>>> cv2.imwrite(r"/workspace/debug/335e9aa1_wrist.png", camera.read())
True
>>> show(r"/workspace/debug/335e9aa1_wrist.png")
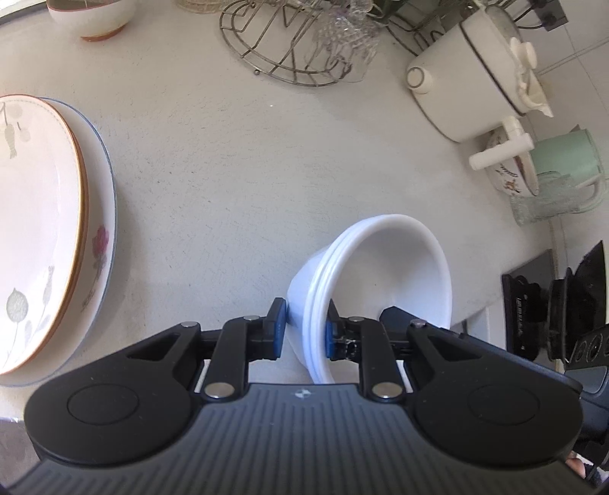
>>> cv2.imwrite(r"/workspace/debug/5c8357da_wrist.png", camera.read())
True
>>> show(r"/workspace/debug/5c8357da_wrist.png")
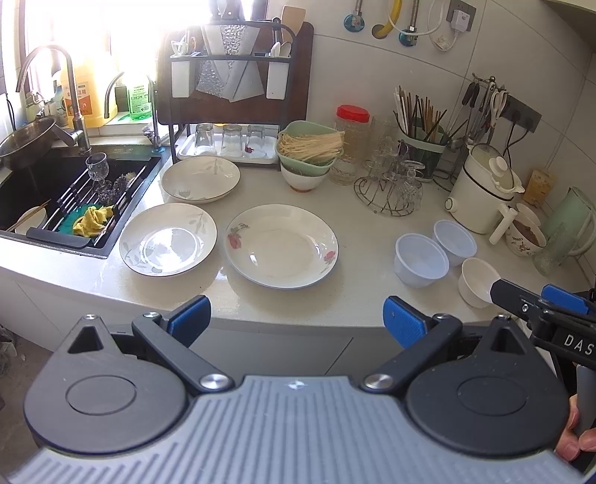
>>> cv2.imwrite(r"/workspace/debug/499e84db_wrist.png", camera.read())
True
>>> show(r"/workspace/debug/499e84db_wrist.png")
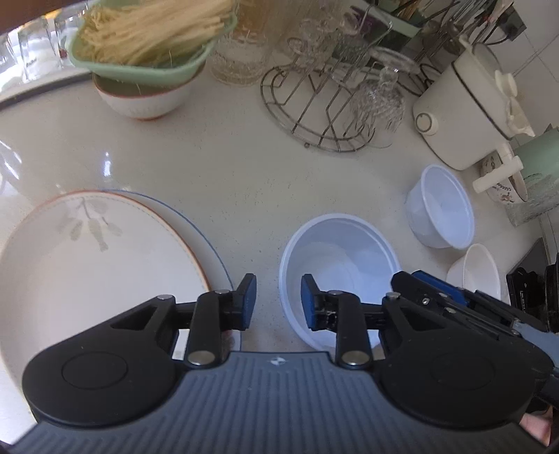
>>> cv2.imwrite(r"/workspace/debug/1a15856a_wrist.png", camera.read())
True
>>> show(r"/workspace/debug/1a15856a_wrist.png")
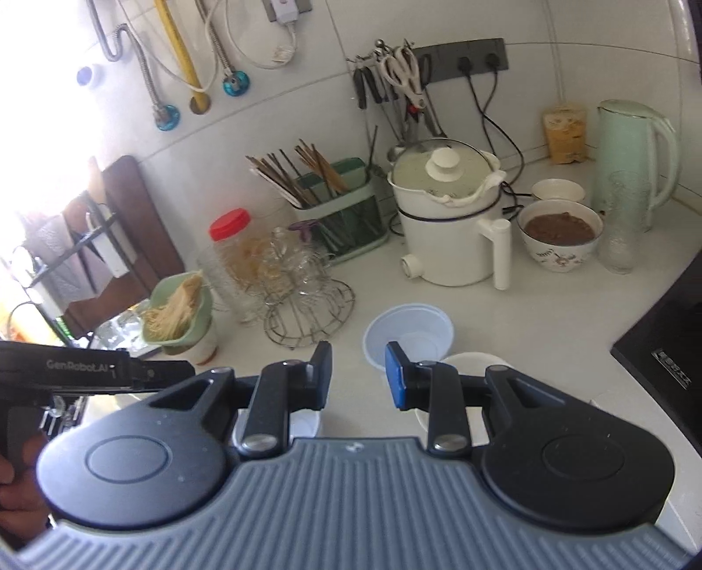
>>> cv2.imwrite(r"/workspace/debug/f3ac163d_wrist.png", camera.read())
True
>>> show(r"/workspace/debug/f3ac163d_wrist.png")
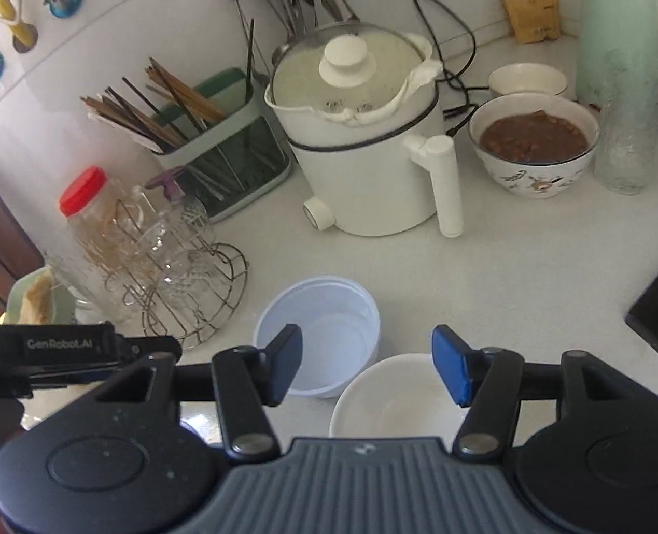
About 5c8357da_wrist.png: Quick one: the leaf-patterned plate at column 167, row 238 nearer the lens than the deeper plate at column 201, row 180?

yes

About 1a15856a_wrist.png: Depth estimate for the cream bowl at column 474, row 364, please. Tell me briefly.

Maybe 34.7 centimetres.

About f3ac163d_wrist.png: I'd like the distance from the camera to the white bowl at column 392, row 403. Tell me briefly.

I'd estimate 30.1 centimetres.

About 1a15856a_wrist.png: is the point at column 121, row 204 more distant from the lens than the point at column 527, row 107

no

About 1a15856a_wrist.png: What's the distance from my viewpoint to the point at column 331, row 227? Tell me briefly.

63.2 centimetres.

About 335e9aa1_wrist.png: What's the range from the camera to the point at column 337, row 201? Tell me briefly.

I'd estimate 26.6 centimetres.

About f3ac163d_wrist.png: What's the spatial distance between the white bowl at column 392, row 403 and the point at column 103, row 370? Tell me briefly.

~22.1 centimetres

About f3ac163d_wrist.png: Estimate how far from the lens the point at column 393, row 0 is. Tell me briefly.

Its depth is about 53.7 centimetres.

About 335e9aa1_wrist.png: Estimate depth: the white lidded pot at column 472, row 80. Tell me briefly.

28.8 centimetres, roughly.

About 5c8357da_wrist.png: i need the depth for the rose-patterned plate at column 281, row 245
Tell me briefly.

Estimated at 52.9 centimetres.

